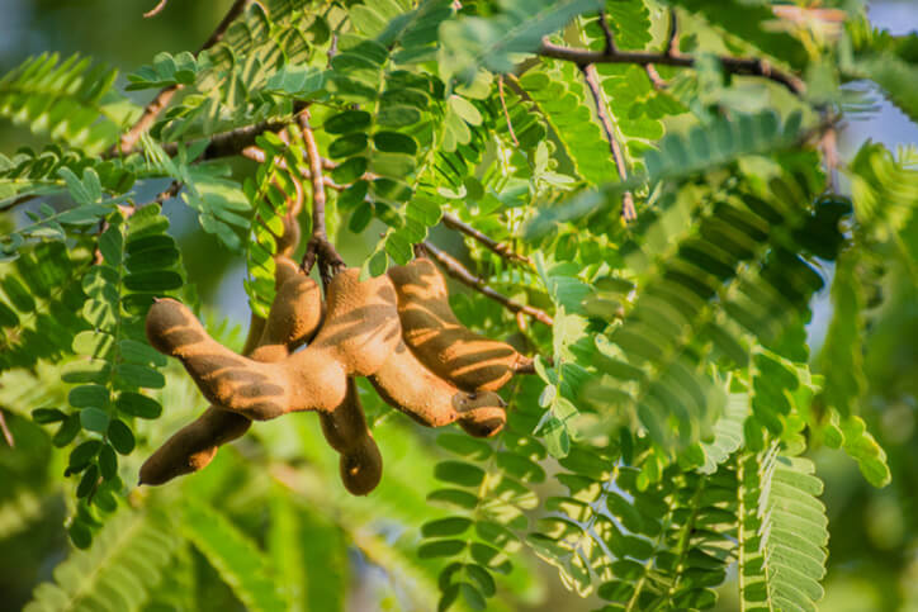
the brown tamarind pod near 298,373 vs the spot at 132,270 farther: the spot at 132,270
measured depth of the tamarind pod near 225,422: 54.5 centimeters
closer to camera (the spot at 434,408 vs the spot at 700,8): the spot at 700,8
